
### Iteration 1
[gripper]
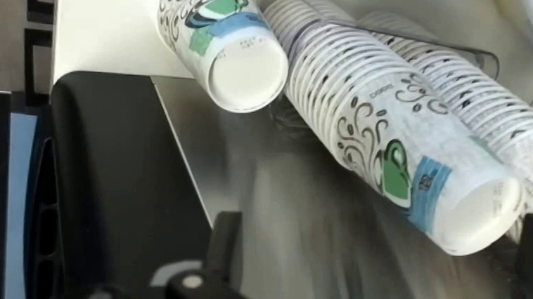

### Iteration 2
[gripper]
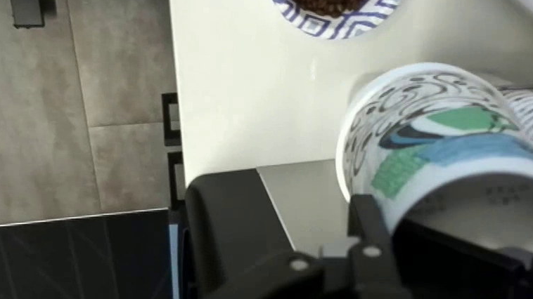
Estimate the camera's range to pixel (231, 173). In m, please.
It's 0.590 m away.

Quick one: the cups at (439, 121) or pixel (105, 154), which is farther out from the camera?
Probably pixel (105, 154).

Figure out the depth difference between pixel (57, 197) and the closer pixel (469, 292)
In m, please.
Something like 1.394 m.

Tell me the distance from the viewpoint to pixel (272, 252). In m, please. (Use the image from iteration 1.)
Approximately 0.346 m.

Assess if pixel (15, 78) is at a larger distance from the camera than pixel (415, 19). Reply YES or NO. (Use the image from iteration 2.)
YES

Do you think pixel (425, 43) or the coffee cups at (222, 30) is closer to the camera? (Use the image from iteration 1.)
Should be the coffee cups at (222, 30).

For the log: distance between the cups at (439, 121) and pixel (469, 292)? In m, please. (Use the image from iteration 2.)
About 0.092 m apart.

